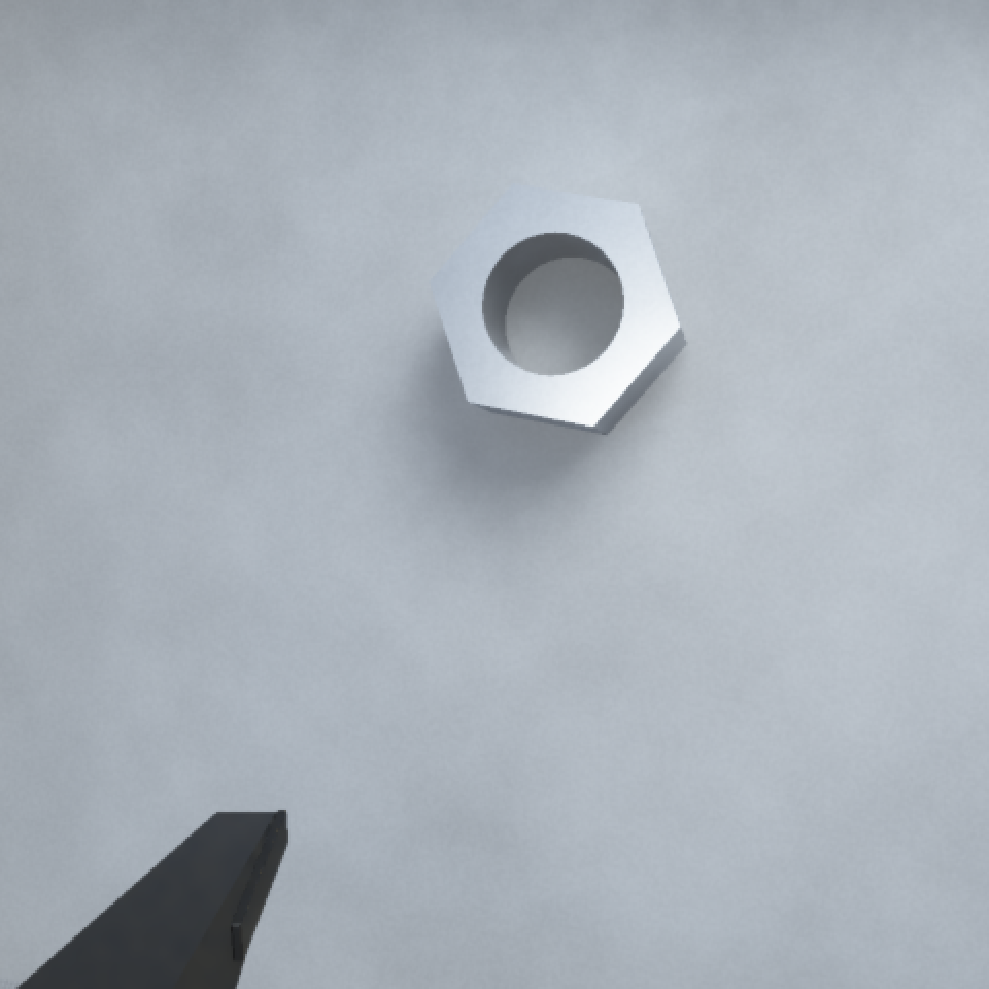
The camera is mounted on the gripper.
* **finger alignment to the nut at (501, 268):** 2 centimeters to the left, then 6 centimeters up
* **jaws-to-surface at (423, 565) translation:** 4 centimeters to the left, then 0 centimeters up, then 9 centimeters forward
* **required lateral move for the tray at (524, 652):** left
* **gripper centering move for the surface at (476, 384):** 2 centimeters to the left, then 4 centimeters up
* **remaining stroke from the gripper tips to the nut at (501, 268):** 9 centimeters
